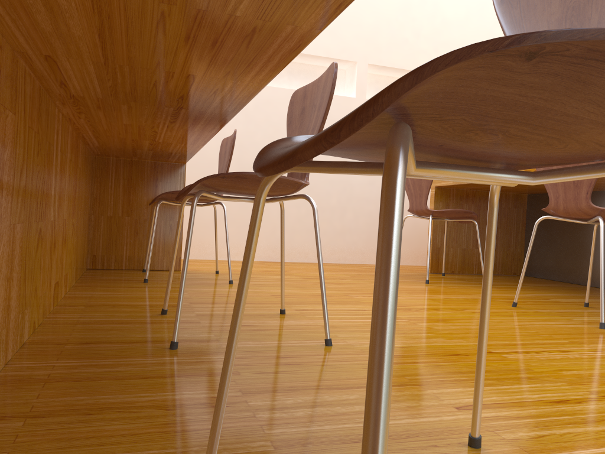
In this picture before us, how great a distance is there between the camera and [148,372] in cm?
96

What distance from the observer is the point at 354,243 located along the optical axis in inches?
151

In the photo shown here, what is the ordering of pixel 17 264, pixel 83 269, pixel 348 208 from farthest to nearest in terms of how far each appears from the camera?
pixel 348 208 → pixel 83 269 → pixel 17 264

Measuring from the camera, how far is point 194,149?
83.7 inches

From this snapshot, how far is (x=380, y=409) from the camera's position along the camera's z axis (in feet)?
0.80

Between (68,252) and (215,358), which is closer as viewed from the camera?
(215,358)

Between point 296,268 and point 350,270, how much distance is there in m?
0.33

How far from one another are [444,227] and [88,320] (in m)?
2.51

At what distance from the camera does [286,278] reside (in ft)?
8.70

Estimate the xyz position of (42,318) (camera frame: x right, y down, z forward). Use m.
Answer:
(-0.66, 0.23, 1.34)

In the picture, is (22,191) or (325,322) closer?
(22,191)

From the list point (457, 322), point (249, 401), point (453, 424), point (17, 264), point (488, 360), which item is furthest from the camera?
point (457, 322)

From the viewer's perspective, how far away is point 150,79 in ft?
3.43

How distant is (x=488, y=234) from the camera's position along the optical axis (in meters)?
0.65

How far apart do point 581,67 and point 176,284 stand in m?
2.05

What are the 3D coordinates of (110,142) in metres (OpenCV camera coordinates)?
(-0.74, -0.33, 2.03)

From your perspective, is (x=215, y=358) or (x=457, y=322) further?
(x=457, y=322)

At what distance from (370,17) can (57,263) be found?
3.07 m

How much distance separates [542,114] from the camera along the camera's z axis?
1.02 feet

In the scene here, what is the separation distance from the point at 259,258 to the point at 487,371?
262 centimetres

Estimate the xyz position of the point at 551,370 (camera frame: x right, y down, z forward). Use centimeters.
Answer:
(53, 31, 112)

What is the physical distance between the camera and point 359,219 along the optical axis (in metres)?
3.84

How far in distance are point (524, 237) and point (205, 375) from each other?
3133 mm
